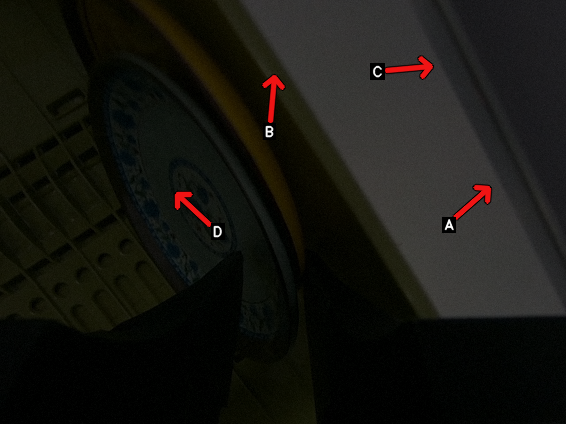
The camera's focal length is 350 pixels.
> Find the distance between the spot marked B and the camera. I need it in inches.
3.6
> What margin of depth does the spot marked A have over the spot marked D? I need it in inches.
4.8
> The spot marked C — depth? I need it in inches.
11.4
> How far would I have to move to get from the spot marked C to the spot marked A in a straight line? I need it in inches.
4.6
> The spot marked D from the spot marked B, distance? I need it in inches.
4.2
